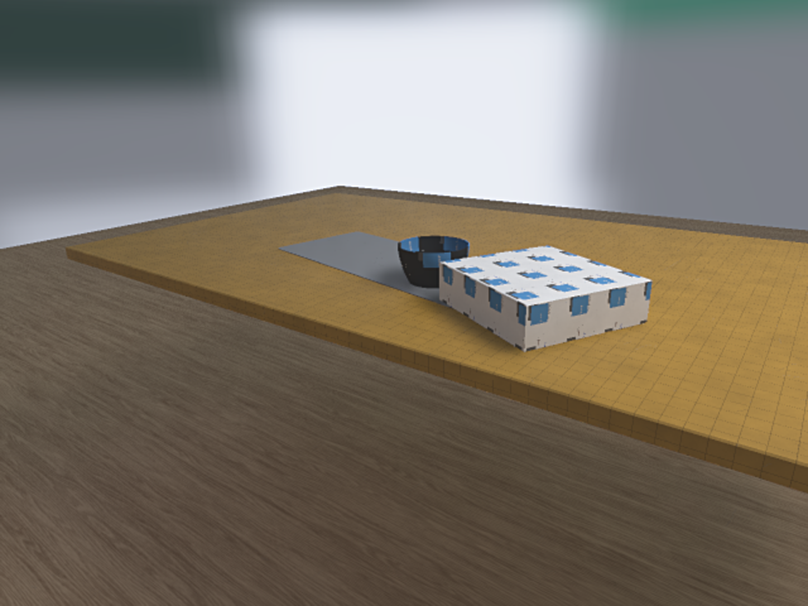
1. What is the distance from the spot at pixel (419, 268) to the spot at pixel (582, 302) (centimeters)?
About 28.7 cm
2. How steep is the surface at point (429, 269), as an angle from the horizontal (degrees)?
About 75°
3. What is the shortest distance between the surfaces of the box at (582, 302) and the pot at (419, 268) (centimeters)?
About 3.1 cm
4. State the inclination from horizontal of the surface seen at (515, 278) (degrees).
About 0°
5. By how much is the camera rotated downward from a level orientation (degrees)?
About 20°
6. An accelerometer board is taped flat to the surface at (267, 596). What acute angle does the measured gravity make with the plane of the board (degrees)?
About 90°
